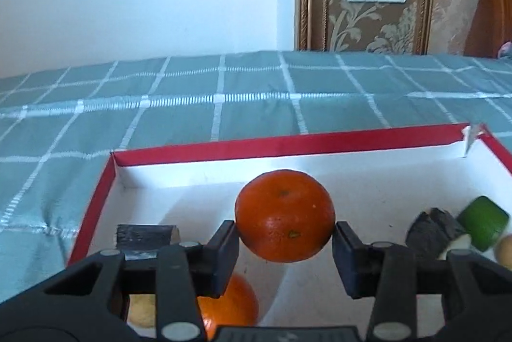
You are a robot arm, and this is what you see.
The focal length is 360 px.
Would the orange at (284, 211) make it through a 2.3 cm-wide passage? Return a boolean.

false

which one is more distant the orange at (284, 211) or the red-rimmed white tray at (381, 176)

the red-rimmed white tray

